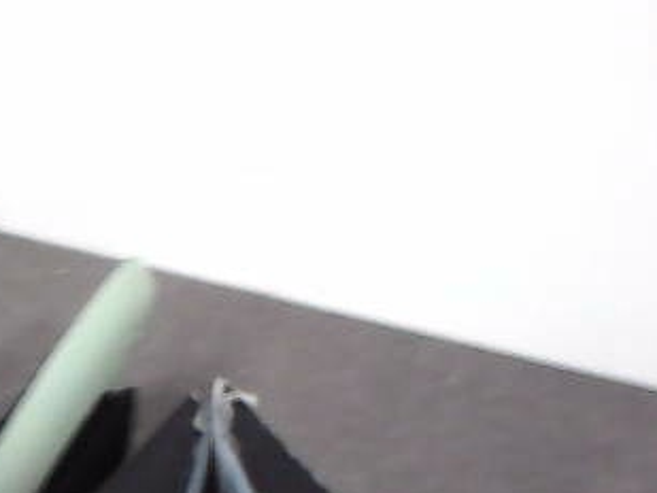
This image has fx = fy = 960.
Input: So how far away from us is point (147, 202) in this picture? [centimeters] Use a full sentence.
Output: From where the picture was taken, point (147, 202) is about 89.8 cm away.
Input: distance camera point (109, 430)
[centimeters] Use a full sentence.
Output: The camera sees point (109, 430) at a depth of 59.4 cm.
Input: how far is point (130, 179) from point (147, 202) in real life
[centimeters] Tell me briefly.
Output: Straight-line distance, point (147, 202) to point (130, 179): 2.8 cm.
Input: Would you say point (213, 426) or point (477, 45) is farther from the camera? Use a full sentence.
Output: Between point (213, 426) and point (477, 45), the greater distance from the camera belongs to point (477, 45).
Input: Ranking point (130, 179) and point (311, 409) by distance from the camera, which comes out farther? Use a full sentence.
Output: In this photo, of point (130, 179) and point (311, 409), the more distant one is point (130, 179).
